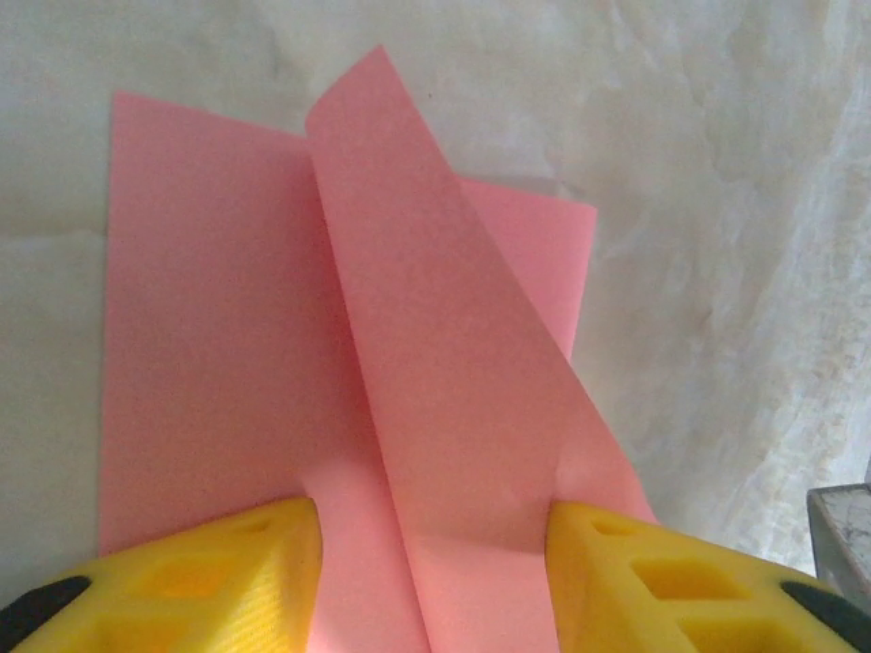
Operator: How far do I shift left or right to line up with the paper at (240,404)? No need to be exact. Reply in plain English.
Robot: To be in line with the paper at (240,404), the fingertips should slide 3 centimetres left.
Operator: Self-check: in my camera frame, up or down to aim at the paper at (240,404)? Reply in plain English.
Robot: For the jaws to point directly at the paper at (240,404), the camera frame direction is up.
